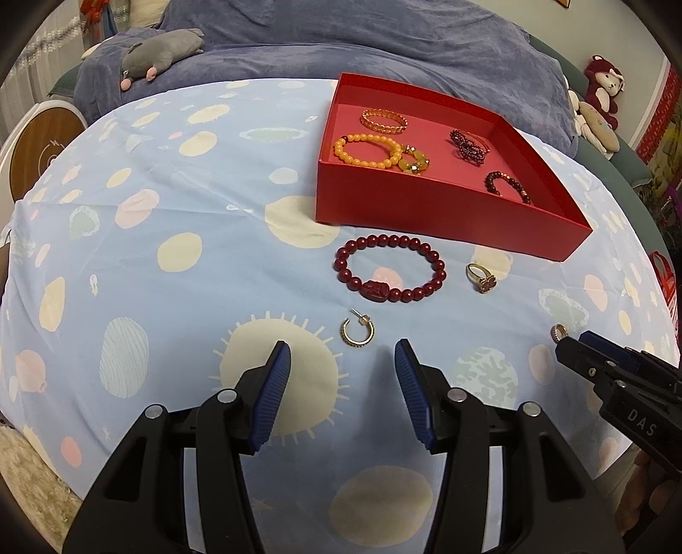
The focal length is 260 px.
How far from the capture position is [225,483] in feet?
0.139

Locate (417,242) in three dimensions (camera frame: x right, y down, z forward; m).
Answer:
(0.051, -0.023, 0.170)

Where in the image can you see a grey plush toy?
[162,45]

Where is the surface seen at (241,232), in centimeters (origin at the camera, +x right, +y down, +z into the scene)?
(-6.6, -2.9, 16.3)

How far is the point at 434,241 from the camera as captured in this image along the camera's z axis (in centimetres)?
17.7

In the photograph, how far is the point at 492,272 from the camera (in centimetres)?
17.1

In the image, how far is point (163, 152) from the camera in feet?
0.697

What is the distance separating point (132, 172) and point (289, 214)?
0.194m

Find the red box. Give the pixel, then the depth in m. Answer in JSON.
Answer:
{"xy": [452, 222], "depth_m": 0.165}

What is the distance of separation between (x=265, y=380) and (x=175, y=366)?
0.065 metres

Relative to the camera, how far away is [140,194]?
17.5 centimetres

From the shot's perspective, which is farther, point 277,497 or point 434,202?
point 434,202

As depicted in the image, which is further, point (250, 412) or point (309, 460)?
point (309, 460)

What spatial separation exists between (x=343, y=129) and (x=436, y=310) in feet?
0.710

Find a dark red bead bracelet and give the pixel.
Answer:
[390,275]

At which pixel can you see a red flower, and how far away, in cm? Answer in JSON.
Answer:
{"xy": [482, 279], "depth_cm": 15.8}

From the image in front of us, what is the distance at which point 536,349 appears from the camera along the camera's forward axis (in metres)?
0.141

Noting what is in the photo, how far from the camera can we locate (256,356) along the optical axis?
0.123 m

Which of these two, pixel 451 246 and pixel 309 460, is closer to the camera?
pixel 309 460

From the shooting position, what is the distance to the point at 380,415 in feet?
0.375

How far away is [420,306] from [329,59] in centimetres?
89.3
